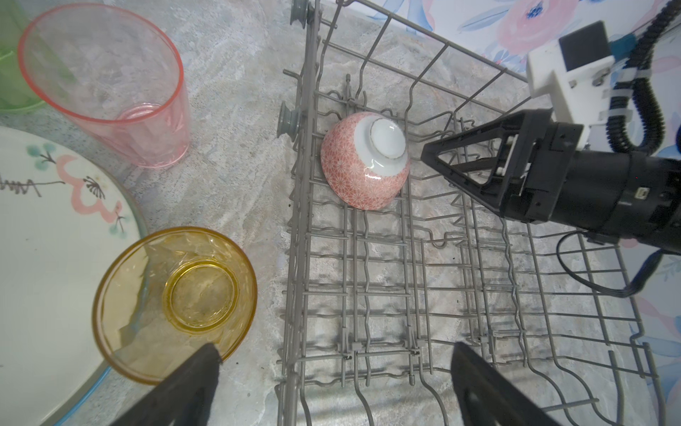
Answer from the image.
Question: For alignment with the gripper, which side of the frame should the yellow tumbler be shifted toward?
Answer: Right

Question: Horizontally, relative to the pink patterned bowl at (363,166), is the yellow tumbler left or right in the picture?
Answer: Left

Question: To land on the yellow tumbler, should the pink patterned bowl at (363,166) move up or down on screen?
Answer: Down

